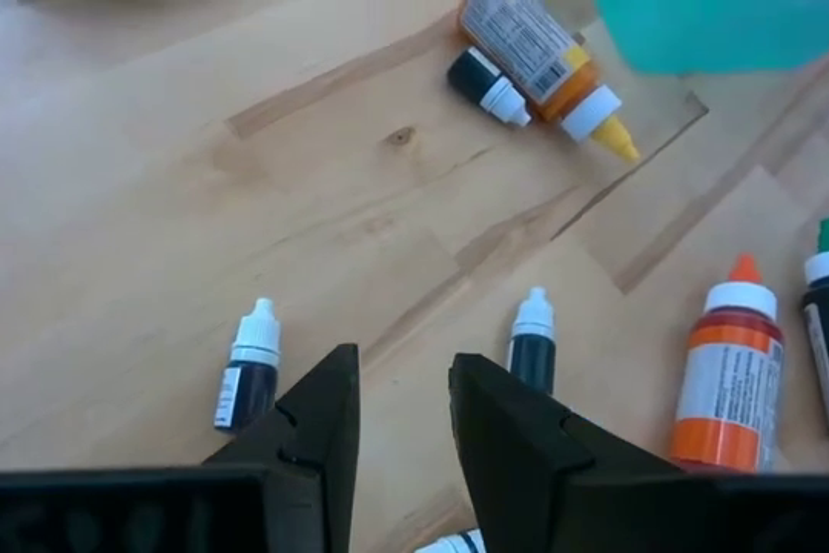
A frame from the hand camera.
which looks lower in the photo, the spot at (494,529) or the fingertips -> The spot at (494,529).
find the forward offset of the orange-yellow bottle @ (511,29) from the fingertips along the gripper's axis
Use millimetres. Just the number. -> 179
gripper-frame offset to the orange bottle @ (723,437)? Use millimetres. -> right 134 / down 71 / forward 69
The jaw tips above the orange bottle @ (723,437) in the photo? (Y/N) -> Y.
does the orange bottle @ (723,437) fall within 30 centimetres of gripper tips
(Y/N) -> Y.
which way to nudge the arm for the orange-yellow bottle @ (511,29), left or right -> right
